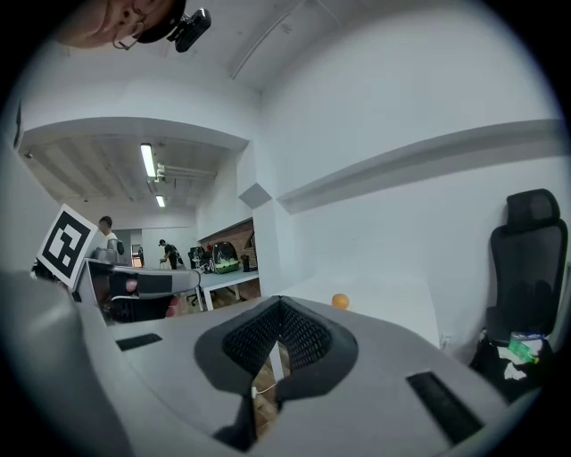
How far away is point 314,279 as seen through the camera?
98.0cm

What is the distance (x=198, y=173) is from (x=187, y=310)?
2860mm

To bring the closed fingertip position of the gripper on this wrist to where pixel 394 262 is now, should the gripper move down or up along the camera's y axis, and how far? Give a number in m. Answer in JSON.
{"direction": "down", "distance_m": 0.154}

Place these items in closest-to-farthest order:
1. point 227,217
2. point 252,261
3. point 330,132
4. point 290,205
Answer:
point 330,132 → point 290,205 → point 252,261 → point 227,217

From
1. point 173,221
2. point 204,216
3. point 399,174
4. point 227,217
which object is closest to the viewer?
point 399,174

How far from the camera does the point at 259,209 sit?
1366 mm

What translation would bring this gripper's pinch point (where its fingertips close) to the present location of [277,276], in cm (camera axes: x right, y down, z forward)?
(-6.2, 38.7, 108.5)

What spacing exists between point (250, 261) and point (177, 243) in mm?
4736

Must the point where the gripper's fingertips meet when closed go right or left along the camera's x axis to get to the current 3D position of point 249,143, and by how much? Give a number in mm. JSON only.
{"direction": "left", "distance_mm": 351}

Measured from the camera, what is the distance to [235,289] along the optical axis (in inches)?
92.78

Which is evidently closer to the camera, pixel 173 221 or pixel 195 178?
pixel 195 178

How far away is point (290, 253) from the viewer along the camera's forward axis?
1231mm

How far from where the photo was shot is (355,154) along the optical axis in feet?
2.187

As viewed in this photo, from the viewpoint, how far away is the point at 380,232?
726 millimetres

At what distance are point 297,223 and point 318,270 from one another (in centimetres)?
46.0

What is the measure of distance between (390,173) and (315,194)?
0.568 m

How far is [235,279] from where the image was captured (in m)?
1.302

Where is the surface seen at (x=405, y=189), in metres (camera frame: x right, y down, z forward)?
(0.692, -0.221, 0.602)

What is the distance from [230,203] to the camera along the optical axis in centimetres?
214.4

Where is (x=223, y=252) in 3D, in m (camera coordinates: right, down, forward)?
(-0.736, 0.289, 1.532)

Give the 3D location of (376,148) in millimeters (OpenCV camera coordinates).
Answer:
(489, -426, 576)

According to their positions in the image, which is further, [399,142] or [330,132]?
[330,132]

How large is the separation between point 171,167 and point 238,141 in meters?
2.053

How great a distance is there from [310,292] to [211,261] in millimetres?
1317

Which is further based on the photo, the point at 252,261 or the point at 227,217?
the point at 227,217

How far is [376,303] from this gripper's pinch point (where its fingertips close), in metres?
0.656

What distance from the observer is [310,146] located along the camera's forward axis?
89.5cm
